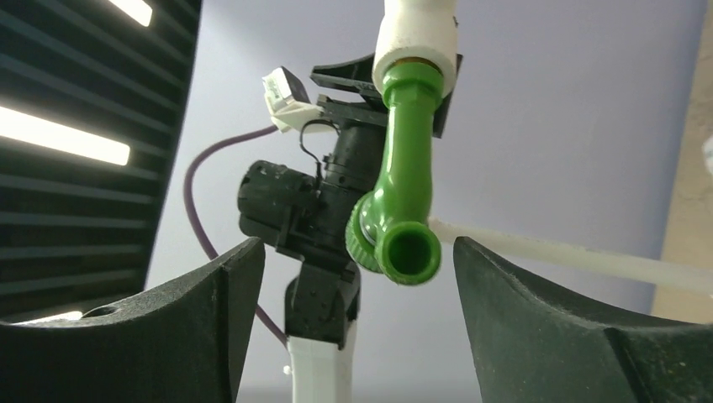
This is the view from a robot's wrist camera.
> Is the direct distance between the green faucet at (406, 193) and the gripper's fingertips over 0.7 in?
yep
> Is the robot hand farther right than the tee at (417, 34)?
nope
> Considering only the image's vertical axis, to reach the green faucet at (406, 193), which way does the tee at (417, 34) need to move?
down
